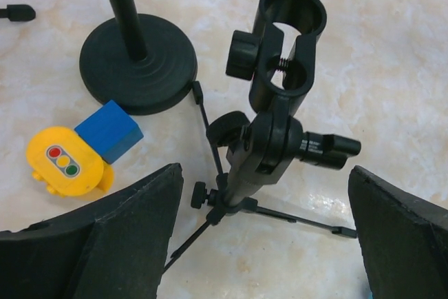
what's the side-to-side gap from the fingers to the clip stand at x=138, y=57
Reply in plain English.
The off-center distance of the clip stand at x=138, y=57 from the gripper centerline is 11.6cm left.
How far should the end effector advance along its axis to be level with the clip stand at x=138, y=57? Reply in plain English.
The axial distance from the jaws to the clip stand at x=138, y=57 is 15.3cm.
